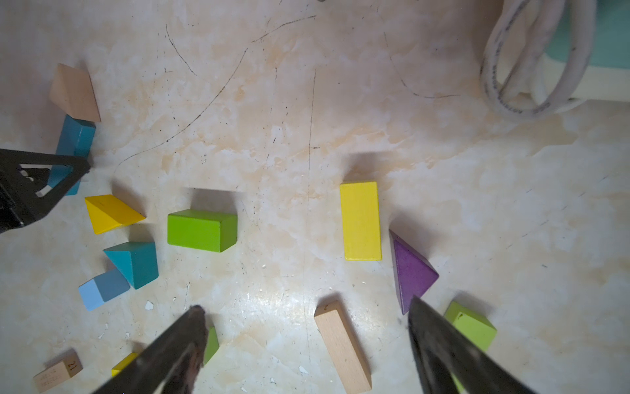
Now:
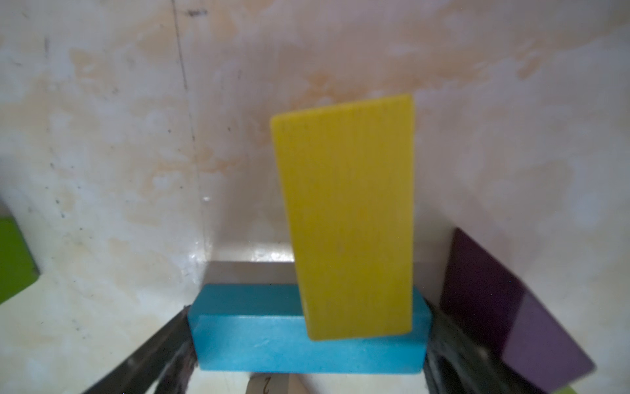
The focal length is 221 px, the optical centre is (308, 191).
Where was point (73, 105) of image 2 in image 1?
[270, 173]
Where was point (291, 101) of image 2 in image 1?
[344, 174]
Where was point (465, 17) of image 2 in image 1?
[404, 149]
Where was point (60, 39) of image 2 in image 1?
[272, 154]
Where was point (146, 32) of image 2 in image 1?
[299, 152]
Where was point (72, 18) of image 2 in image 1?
[278, 148]
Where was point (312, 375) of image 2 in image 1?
[348, 308]
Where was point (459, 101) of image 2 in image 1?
[406, 175]
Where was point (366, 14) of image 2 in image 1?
[370, 148]
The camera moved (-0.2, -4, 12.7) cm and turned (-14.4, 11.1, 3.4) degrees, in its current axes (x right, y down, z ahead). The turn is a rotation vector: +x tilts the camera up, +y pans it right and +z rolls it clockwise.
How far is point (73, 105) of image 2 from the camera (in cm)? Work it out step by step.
In image 1: (270, 173)
Lens distortion: small
With the camera's turn undone = (270, 173) rotated by (14.4, -11.1, -3.4) degrees = (217, 116)
Disparity in x = 217 − 73 = 144 px
Pixels from centre = 217 − 308 = -91 px
Depth = (focal length × move right − pixels from centre × move ahead) ÷ disparity = (221 × (-0.2) − (-91) × 12.7) ÷ 144 = (-44.2 − (-1155.7)) ÷ 144 = 1111.5 ÷ 144 = 7.7 cm
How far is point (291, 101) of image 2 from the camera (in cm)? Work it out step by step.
In image 1: (344, 174)
Lens distortion: small, but non-square pixels can throw off triangulation
Estimated depth ≈ 7.2 cm
